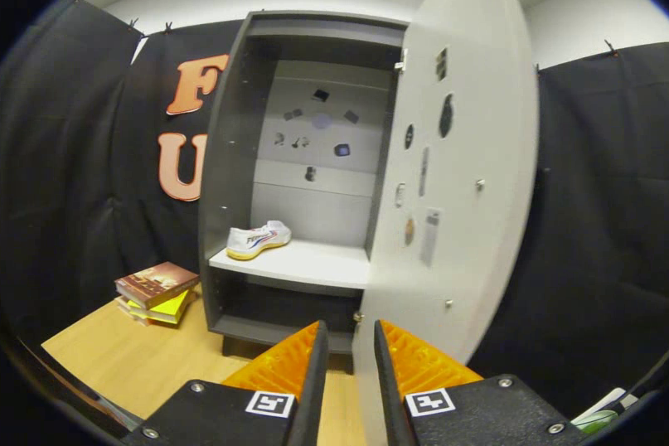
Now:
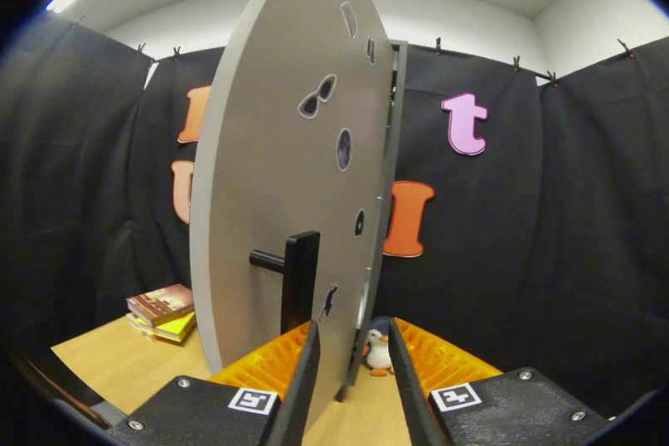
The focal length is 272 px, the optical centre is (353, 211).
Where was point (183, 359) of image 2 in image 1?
[180, 343]
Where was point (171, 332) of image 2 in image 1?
[166, 313]
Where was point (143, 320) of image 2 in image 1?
[135, 303]
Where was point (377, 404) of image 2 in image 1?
hidden
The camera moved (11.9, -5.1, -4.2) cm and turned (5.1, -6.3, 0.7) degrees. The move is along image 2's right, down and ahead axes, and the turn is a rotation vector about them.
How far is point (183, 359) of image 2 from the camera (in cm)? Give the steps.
Same point in image 1: (180, 343)
Lens distortion: too large to triangulate
Depth: about 53.4 cm
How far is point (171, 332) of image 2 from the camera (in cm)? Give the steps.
Same point in image 1: (166, 313)
Lens distortion: too large to triangulate
Depth: about 56.3 cm
